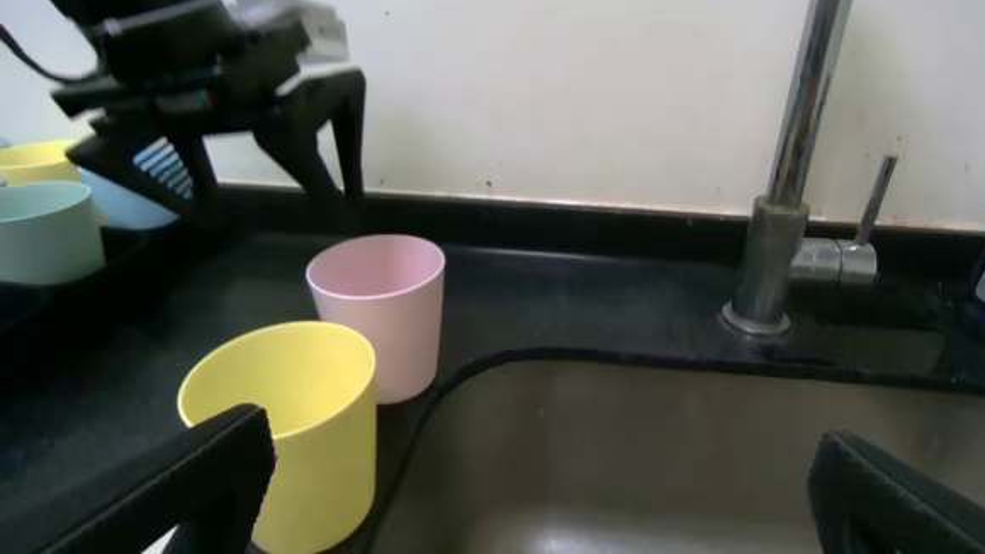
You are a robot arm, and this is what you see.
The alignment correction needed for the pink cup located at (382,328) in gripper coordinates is 3 inches to the left and 4 inches down.
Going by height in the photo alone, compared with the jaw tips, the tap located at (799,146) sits higher.
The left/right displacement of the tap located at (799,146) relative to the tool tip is 6 inches to the right.
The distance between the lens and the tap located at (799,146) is 14 inches.
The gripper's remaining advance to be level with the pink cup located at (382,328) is 7 inches.
